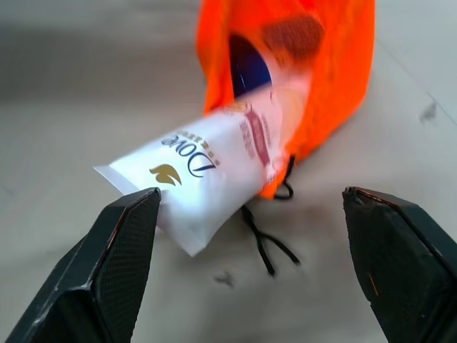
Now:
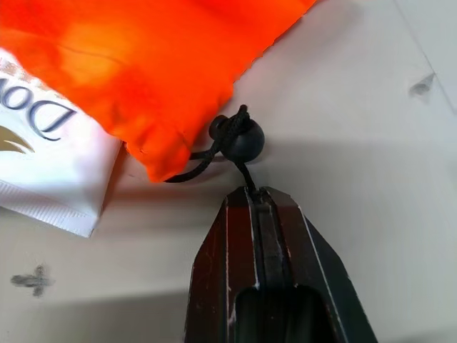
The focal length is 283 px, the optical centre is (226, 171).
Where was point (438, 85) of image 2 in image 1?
[444, 113]
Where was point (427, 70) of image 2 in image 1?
[432, 104]
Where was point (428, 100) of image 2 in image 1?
[438, 126]
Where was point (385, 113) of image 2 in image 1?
[410, 142]
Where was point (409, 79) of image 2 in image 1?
[420, 114]
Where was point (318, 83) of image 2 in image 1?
[358, 131]
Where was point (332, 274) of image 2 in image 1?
on the gripper
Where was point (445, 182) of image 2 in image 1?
out of view
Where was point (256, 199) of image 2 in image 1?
on the gripper
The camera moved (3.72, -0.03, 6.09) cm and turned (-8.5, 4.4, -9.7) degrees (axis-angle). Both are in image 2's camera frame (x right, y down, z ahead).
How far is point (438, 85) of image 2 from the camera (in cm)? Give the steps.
Match in image 1: (444, 113)
Lens distortion: small
With the camera's turn undone = (444, 113) rotated by (8.5, -4.4, 9.7) degrees = (427, 108)
Disparity in y = 108 - 85 = 23 px
Pixels from centre = 108 - 171 = -63 px
Depth = (focal length × move down - pixels from centre × move ahead) / disparity = (283 × (-0.03) - (-63) × 6.09) / 23 = (-8.49 - (-383.67)) / 23 = 375.18 / 23 = 16.3 cm
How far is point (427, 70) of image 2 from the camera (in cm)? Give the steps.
Match in image 1: (432, 104)
Lens distortion: small
With the camera's turn undone = (432, 104) rotated by (8.5, -4.4, 9.7) degrees = (419, 97)
Disparity in y = 97 - 70 = 27 px
Pixels from centre = 97 - 171 = -74 px
Depth = (focal length × move down - pixels from centre × move ahead) / disparity = (283 × (-0.03) - (-74) × 6.09) / 27 = (-8.49 - (-450.66)) / 27 = 442.17 / 27 = 16.4 cm
